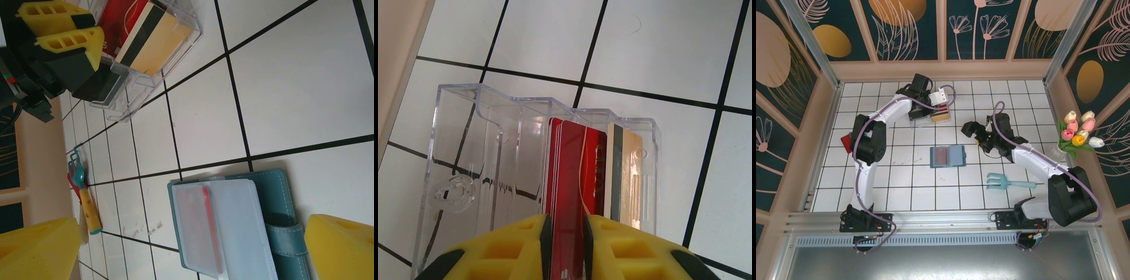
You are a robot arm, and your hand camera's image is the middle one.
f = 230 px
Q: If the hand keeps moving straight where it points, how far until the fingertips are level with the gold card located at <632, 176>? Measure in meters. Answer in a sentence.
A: Along the gripper's pointing direction, the gold card located at <632, 176> lies ahead of the fingertips by 0.051 meters.
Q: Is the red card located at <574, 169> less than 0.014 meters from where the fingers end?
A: No.
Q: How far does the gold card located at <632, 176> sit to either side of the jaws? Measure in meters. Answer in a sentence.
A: With respect to the gripper tips, the lateral displacement of the gold card located at <632, 176> is 0.041 meters to the right.
